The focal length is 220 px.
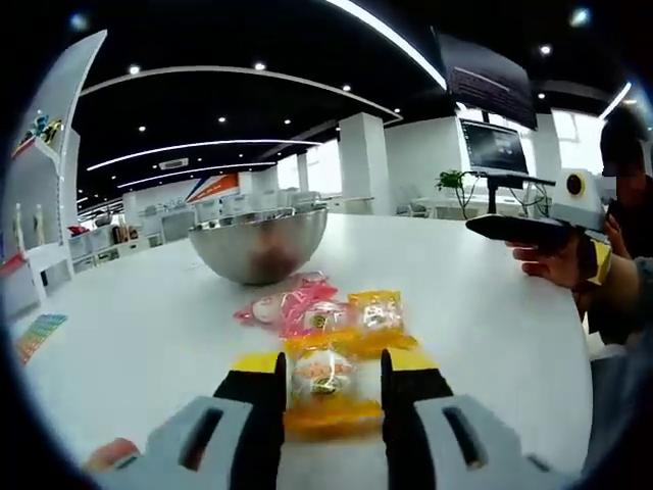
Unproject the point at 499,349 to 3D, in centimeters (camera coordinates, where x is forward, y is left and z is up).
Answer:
(11.0, -12.2, -7.4)

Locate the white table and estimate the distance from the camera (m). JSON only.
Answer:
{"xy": [490, 316], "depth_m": 0.150}

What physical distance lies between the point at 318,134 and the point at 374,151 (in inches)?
75.85

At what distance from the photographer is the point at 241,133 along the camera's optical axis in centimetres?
439.2

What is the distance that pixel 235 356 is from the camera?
0.459ft

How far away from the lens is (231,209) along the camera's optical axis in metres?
2.198

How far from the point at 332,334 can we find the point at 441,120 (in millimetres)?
5342

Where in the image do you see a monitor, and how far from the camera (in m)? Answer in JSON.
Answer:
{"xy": [495, 149], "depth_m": 0.646}

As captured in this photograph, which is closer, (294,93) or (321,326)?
(321,326)

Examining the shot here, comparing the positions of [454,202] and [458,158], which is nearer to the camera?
[454,202]

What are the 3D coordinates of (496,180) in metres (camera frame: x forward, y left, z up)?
(0.553, -0.553, 0.234)

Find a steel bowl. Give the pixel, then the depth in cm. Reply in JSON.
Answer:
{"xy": [259, 245], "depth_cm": 20.6}

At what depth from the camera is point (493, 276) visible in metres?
0.224

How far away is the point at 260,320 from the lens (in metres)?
0.177

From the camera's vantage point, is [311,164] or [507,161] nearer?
[507,161]

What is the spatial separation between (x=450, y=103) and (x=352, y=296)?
5113mm

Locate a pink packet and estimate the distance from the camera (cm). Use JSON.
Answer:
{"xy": [281, 306], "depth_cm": 17.2}

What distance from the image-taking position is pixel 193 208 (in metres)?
1.823

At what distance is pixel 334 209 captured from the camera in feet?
10.103

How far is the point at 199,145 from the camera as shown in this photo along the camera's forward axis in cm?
408.0

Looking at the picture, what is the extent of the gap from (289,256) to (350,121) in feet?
15.712
